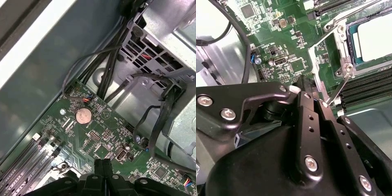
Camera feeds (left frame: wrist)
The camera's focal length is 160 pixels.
the coin battery located at (84, 116) width, estimated (cm): 1.9
distance camera to the coin battery located at (84, 116) (cm): 20.2
